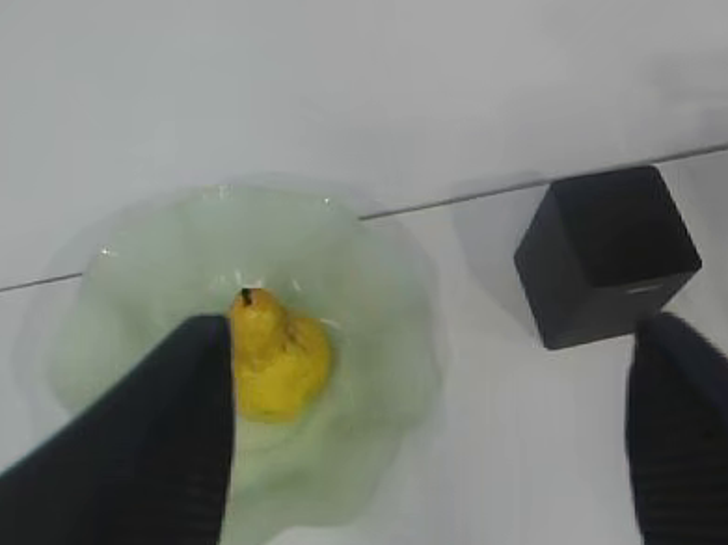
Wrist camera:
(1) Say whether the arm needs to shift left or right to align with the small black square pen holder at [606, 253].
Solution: Right, that's it.
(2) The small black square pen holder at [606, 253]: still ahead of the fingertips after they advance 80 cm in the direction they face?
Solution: no
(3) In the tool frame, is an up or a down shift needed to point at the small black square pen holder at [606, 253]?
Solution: Go down.
